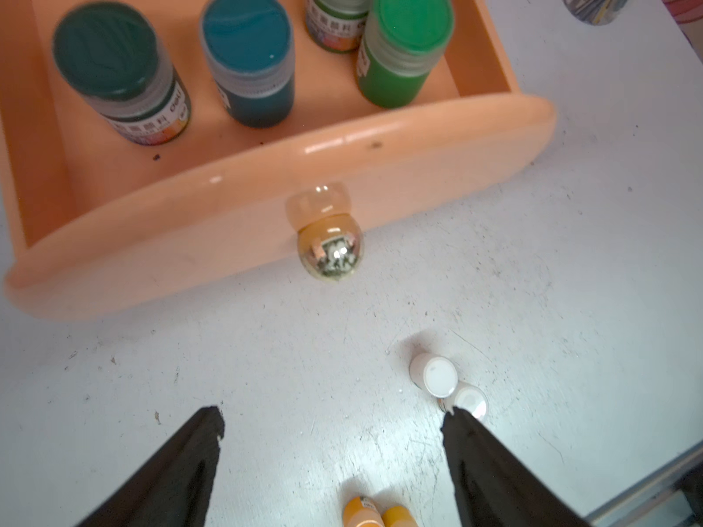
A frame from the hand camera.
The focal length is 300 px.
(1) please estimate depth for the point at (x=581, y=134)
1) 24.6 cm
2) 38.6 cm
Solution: 2)
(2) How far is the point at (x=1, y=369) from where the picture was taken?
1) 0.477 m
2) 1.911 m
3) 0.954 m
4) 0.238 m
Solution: 4)
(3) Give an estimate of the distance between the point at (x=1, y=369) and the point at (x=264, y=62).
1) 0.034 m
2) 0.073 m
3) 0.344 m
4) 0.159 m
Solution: 3)
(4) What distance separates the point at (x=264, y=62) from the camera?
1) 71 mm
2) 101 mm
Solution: 2)
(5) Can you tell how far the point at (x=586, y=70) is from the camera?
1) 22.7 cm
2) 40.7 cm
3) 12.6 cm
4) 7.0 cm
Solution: 2)
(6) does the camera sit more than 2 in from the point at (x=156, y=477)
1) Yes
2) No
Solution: 1)
